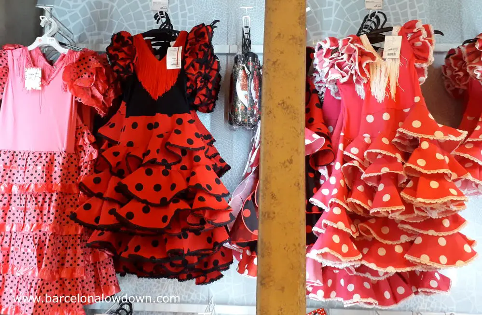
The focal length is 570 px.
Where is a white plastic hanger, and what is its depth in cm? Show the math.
Pixel: (48, 36)
Edges: (43, 15), (60, 53)
Apparent size = √((60 - 43)² + (53 - 15)²) = 42 px
True size ≈ 14.4 cm
Depth = focal length · true size / apparent size = 570 · 14.4 / 42 = 195.4 cm
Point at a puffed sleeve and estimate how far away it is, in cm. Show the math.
Pixel: (201, 69)
Edges: (199, 25), (204, 112)
Apparent size = √((204 - 199)² + (112 - 25)²) = 87 px
True size ≈ 28.6 cm
Depth = focal length · true size / apparent size = 570 · 28.6 / 87 = 187.4 cm
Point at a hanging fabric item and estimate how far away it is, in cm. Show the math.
Pixel: (386, 179)
Edges: (388, 306), (393, 28)
Apparent size = √((393 - 388)² + (306 - 28)²) = 278 px
True size ≈ 85.1 cm
Depth = focal length · true size / apparent size = 570 · 85.1 / 278 = 174.5 cm
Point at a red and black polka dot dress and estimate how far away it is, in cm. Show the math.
Pixel: (161, 167)
Edges: (159, 277), (183, 32)
Apparent size = √((183 - 159)² + (277 - 32)²) = 246 px
True size ≈ 77.4 cm
Depth = focal length · true size / apparent size = 570 · 77.4 / 246 = 179.3 cm
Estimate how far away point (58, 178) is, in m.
1.917
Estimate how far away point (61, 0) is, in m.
2.228
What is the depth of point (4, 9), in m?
2.094
